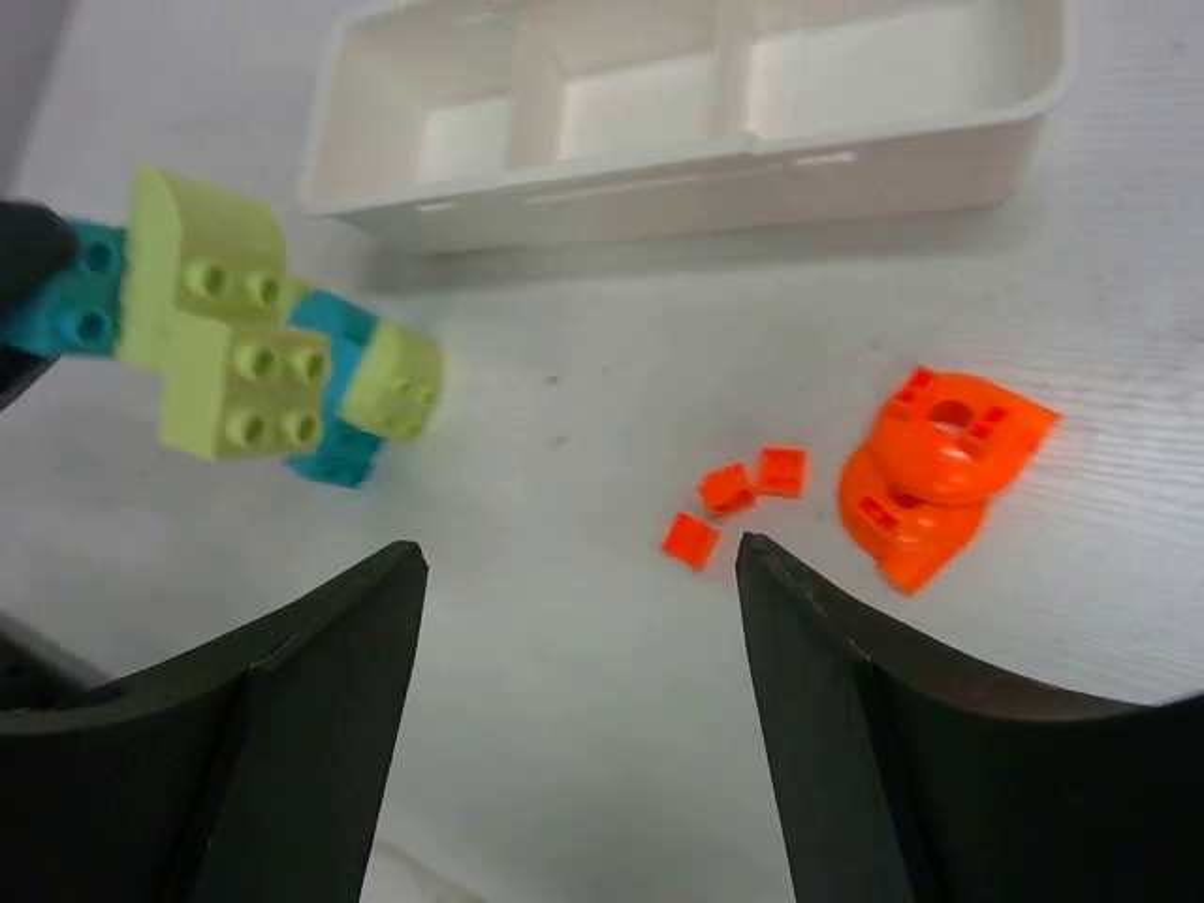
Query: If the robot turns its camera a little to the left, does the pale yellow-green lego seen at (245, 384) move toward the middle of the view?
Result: Yes.
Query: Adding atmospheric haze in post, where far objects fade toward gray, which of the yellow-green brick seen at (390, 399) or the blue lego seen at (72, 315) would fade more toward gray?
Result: The yellow-green brick.
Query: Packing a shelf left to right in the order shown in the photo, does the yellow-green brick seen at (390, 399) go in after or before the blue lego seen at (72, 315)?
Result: After.
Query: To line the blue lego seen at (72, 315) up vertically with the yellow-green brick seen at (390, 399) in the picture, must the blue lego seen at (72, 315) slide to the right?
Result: Yes.
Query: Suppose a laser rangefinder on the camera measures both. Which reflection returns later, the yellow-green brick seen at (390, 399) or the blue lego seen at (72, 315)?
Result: The yellow-green brick.
